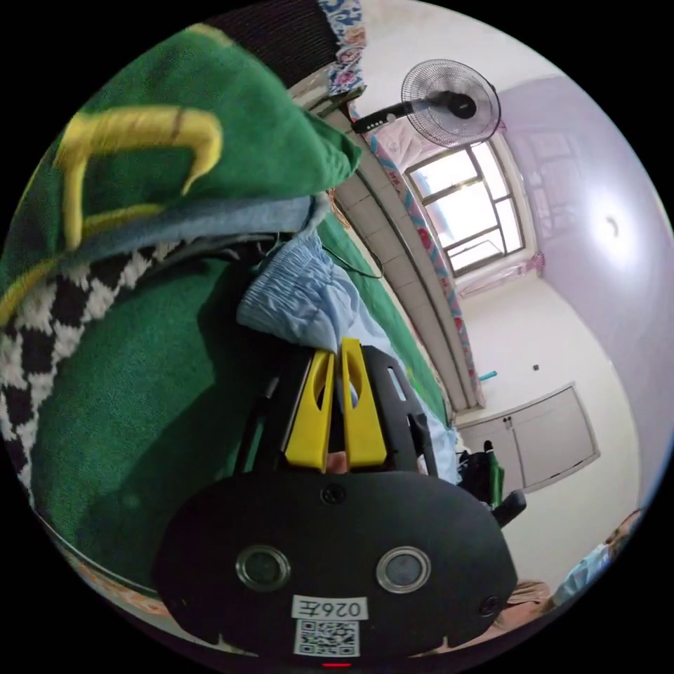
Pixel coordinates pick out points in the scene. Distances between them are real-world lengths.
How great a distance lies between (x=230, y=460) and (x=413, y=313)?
5.596 feet

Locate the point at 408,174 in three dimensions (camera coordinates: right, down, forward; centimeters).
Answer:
(114.0, -278.9, 245.3)

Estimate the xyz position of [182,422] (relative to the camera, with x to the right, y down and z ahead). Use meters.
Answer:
(-0.113, 0.056, 0.108)

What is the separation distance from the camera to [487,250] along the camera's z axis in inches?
119.08

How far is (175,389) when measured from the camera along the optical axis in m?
0.112

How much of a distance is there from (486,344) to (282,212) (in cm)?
389.9

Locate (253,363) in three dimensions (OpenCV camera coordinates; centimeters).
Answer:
(-8.4, 1.9, 18.1)

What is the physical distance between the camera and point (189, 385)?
12.3cm

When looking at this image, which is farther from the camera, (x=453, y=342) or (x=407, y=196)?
(x=453, y=342)

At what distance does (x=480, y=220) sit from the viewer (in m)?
2.693

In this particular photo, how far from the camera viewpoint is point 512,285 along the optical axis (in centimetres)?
313.1

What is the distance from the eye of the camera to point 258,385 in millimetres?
176

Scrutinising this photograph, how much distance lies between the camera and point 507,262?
9.314 feet

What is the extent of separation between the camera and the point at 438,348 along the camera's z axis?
6.095 ft

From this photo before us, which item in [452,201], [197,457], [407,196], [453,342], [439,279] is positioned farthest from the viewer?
[452,201]

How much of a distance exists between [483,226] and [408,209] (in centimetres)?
307.9

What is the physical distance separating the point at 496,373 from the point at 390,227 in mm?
2709

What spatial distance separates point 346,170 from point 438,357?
2.112m

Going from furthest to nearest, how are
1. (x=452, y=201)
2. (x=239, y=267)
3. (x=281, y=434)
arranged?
1. (x=452, y=201)
2. (x=239, y=267)
3. (x=281, y=434)

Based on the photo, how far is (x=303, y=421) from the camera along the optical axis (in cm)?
7.4

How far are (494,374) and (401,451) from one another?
11.090ft

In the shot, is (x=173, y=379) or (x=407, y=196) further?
(x=407, y=196)

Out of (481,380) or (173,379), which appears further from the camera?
(481,380)
